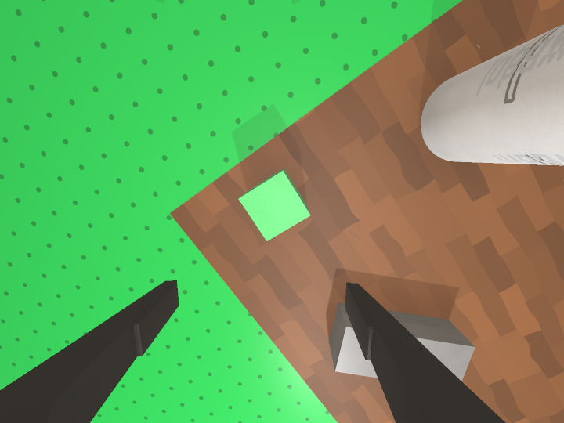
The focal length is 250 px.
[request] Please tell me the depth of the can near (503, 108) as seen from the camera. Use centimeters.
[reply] 12.1 cm
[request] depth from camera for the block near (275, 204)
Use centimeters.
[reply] 18.0 cm
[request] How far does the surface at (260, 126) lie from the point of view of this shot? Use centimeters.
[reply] 20.5 cm
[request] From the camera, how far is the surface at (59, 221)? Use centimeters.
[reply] 22.8 cm
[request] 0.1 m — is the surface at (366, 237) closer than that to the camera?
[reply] no
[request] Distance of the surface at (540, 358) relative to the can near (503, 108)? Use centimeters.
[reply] 27.8 cm
